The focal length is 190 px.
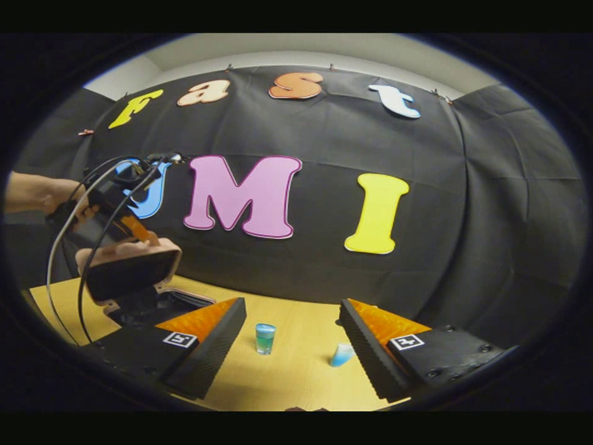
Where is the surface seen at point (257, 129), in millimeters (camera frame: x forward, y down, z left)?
(511, -338, 121)

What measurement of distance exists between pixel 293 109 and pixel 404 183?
441 mm

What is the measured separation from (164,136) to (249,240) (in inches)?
24.06

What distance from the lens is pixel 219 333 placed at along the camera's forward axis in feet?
0.255

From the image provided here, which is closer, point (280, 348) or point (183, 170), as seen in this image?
point (280, 348)

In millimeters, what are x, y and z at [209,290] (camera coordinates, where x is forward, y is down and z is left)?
(637, 298, 346)

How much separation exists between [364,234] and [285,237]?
24.0cm

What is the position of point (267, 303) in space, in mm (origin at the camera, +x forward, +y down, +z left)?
(614, 329, 104)

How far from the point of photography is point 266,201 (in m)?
0.539

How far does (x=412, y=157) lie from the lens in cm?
48.4

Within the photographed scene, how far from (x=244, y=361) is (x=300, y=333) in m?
0.203

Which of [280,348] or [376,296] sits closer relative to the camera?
[280,348]

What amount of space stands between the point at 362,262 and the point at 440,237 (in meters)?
0.329

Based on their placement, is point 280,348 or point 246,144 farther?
point 246,144

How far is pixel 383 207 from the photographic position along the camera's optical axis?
517 millimetres

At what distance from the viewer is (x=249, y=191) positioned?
1.762ft

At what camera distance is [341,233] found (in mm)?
541

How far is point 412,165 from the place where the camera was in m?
0.489

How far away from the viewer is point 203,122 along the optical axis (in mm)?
519

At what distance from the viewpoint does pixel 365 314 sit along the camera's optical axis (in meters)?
0.105

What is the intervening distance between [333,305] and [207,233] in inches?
21.42
